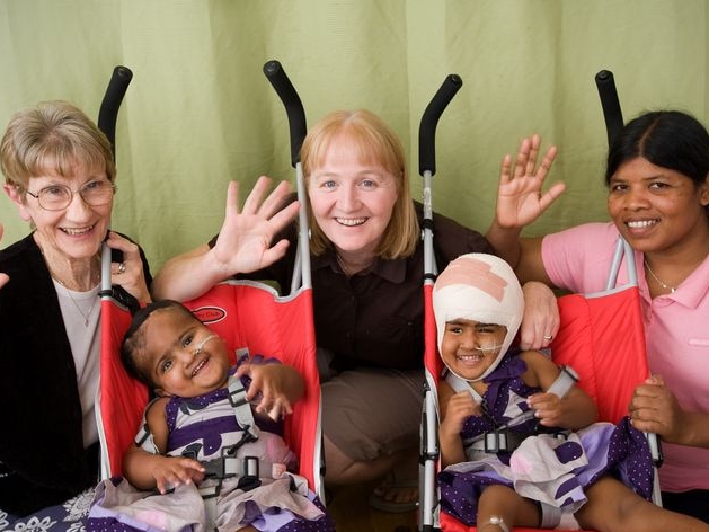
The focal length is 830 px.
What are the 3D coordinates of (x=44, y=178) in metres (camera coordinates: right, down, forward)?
(-0.75, -0.21, 2.01)

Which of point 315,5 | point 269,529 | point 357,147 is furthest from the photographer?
point 315,5

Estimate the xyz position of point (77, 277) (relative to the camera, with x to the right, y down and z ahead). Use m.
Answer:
(-0.73, 0.03, 2.20)

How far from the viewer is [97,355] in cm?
222

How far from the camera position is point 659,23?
2815 mm

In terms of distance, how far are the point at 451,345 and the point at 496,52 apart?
4.01ft

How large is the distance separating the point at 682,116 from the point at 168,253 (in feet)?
5.96

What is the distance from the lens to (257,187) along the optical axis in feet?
7.35

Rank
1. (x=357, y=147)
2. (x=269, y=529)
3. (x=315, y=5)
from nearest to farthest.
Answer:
1. (x=269, y=529)
2. (x=357, y=147)
3. (x=315, y=5)

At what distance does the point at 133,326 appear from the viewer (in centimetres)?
216

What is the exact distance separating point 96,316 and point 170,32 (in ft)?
3.58

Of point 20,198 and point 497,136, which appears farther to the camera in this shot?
point 497,136

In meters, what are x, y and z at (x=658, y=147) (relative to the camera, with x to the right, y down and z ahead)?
(0.78, -0.30, 2.13)

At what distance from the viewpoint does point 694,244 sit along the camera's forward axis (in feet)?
7.24

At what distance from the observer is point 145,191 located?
117 inches

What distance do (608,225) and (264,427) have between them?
3.82 feet

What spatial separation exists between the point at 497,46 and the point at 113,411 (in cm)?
177

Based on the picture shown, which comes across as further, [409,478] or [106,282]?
[409,478]

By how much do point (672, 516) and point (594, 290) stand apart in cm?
80

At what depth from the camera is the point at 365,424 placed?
2490mm

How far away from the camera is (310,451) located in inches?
80.4

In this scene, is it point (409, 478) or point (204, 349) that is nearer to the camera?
point (204, 349)

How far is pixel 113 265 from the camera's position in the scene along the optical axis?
2.26m
